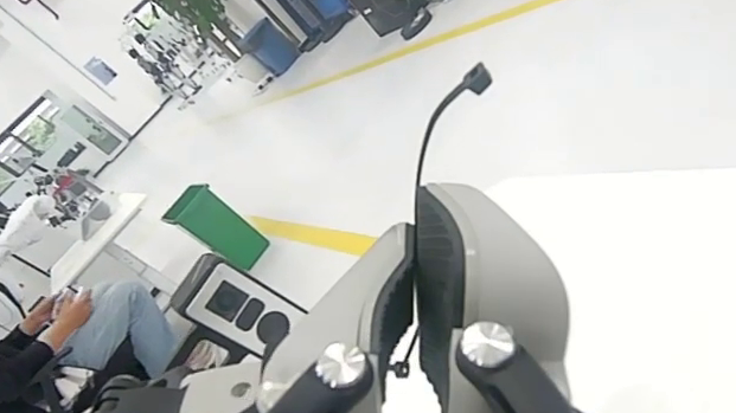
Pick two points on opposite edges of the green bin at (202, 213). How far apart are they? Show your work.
Physical span: about 47.3 cm
Edges: (179, 198), (257, 259)
Apparent span = sqrt((257 - 179)^2 + (259 - 198)^2) = 99 px
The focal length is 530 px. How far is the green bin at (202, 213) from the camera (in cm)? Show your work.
Distance from the camera = focal length * physical span / apparent span = 530 * 47.3 / 99 = 253.2 cm
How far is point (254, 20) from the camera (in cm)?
562.7
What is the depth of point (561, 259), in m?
0.444
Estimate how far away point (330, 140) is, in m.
3.211
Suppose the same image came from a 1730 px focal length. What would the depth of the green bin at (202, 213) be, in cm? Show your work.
Distance from the camera = focal length * physical span / apparent span = 1730 * 47.3 / 99 = 826.6 cm
